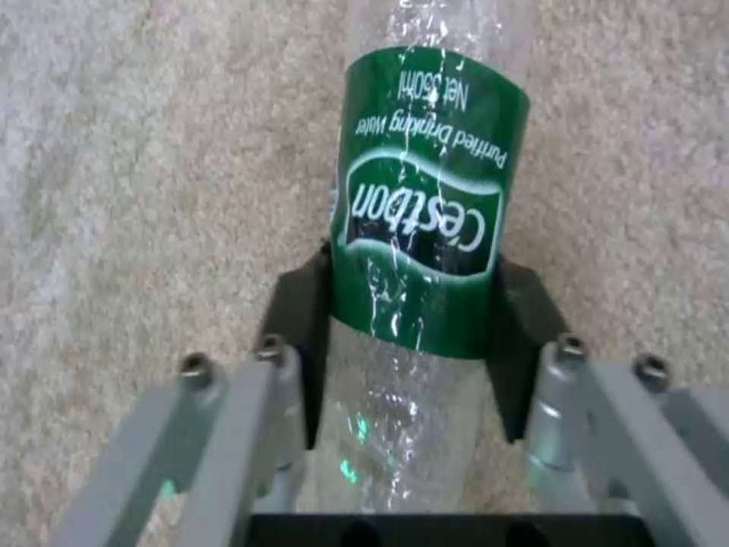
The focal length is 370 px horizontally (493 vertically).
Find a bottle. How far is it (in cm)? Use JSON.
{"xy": [433, 116], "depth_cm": 9.3}
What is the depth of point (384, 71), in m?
0.096
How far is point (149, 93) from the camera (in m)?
0.166
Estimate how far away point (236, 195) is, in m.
0.156
